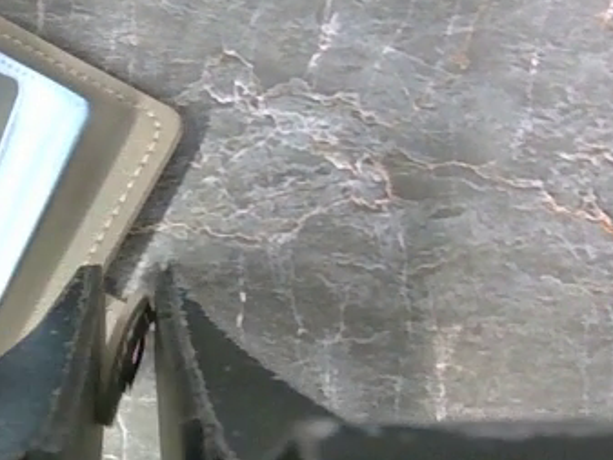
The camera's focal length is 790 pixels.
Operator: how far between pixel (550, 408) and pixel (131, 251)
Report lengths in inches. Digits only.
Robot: 3.4
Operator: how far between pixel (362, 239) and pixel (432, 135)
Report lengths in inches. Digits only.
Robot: 1.0
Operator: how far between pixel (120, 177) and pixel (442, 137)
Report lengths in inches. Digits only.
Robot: 2.6
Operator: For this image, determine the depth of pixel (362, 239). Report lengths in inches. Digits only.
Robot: 6.4
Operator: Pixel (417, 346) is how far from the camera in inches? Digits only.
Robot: 6.4
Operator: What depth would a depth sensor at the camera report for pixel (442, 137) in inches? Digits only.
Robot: 6.4
